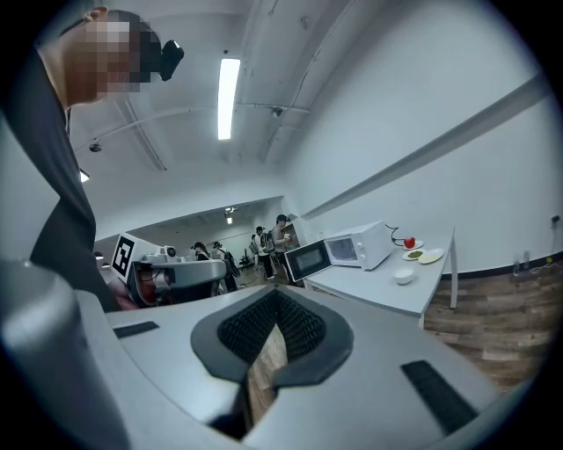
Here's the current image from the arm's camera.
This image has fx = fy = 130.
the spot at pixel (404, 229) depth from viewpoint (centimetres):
132
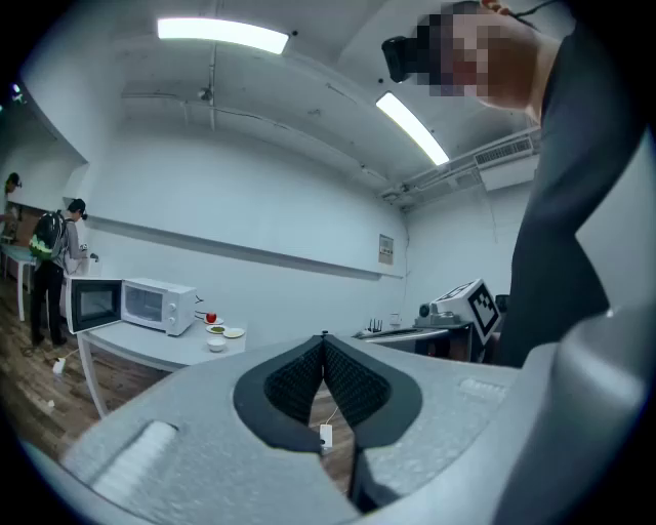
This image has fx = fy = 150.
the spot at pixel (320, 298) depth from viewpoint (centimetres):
233
